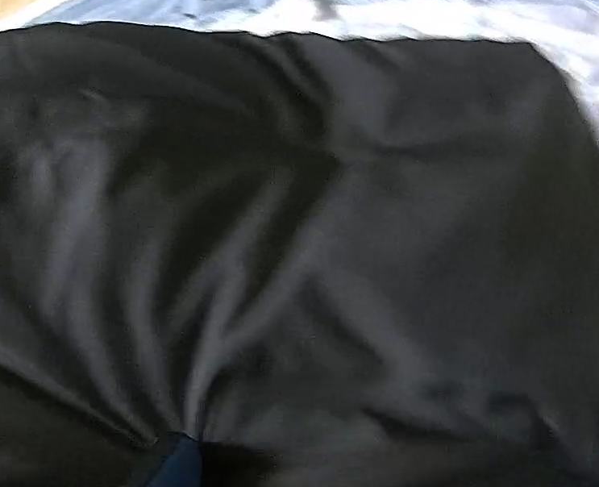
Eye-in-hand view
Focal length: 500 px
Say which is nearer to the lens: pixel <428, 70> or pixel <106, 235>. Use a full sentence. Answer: Comparing pixel <428, 70> with pixel <106, 235>, the nearer to the camera is pixel <106, 235>.
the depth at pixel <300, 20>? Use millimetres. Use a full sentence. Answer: The camera is separated from pixel <300, 20> by 428 millimetres.
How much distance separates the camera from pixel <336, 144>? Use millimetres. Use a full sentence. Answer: The distance from the camera to pixel <336, 144> is 153 millimetres.
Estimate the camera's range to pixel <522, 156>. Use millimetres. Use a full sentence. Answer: The picture puts pixel <522, 156> at a depth of 127 millimetres.
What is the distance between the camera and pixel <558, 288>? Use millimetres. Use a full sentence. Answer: The estimated depth of pixel <558, 288> from the camera is 109 millimetres.
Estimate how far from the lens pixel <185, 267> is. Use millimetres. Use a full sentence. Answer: The distance from the camera to pixel <185, 267> is 125 millimetres.
